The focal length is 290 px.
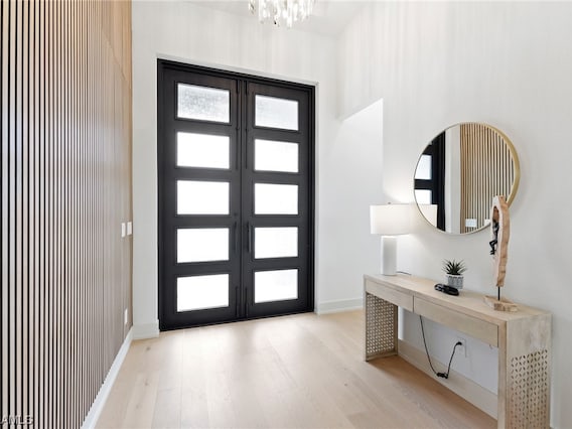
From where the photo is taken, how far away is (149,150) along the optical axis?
9.71 feet

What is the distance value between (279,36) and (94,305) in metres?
3.36

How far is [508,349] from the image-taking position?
56.1 inches

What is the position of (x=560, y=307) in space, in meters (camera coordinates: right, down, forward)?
(1.47, 0.50, 1.53)

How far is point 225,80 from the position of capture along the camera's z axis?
3.38 m

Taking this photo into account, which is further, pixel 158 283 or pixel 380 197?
pixel 380 197

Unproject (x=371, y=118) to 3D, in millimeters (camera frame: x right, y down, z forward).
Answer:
(1178, -1331, 3982)

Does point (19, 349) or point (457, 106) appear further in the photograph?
point (457, 106)

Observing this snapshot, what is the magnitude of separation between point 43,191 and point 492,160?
2441 millimetres

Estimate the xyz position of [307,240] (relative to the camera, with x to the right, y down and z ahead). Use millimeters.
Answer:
(284, 337, 3775)

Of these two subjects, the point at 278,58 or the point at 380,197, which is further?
the point at 380,197

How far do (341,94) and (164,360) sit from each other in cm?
348

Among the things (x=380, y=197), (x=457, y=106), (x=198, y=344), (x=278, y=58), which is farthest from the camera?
(x=380, y=197)

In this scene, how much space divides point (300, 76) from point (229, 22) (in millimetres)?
988

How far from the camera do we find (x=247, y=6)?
10.4 ft

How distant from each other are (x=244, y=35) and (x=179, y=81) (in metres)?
0.91

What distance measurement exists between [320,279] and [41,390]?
2.89 meters

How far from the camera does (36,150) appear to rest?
113 cm

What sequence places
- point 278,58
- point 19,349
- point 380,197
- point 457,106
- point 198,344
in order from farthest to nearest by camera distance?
point 380,197
point 278,58
point 198,344
point 457,106
point 19,349

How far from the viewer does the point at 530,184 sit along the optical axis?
5.48 ft

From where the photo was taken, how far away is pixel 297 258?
372 cm

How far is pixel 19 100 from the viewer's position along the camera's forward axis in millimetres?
1014

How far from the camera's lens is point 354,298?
384 centimetres
